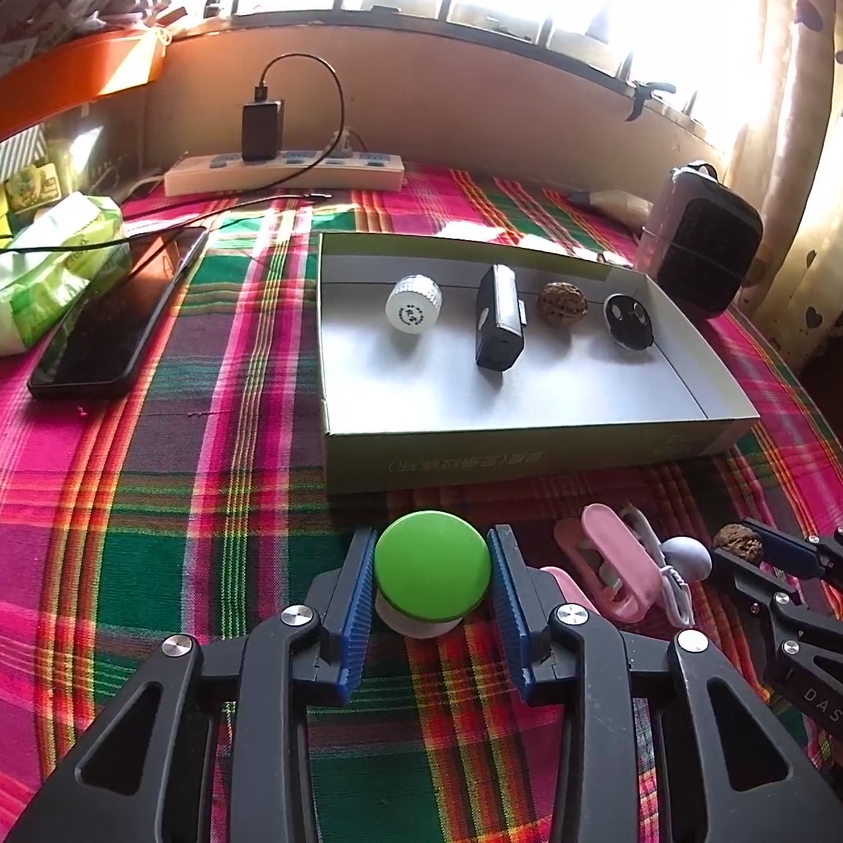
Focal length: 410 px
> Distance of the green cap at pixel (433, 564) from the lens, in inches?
4.2 inches
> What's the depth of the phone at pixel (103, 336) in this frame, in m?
0.160 meters
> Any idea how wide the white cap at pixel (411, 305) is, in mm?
27 millimeters
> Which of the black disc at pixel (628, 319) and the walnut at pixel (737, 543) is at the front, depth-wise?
the walnut
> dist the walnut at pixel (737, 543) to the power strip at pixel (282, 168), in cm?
45.6 centimeters
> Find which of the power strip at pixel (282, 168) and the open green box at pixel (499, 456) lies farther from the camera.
the power strip
